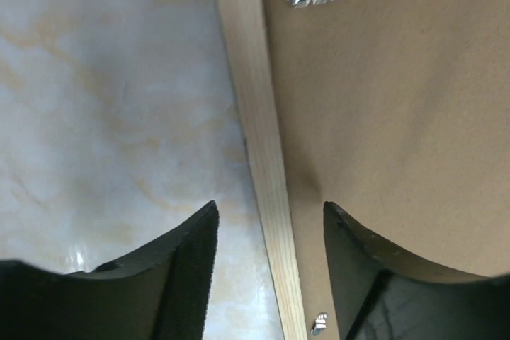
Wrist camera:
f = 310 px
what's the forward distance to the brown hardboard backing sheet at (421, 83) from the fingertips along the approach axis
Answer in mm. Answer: Estimated 40 mm.
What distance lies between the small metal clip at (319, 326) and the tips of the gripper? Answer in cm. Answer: Around 12.6 cm, I'd say.
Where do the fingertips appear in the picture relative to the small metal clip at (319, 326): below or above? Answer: The fingertips appear above the small metal clip at (319, 326) in the picture.
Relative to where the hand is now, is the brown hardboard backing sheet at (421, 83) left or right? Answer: Should be right.
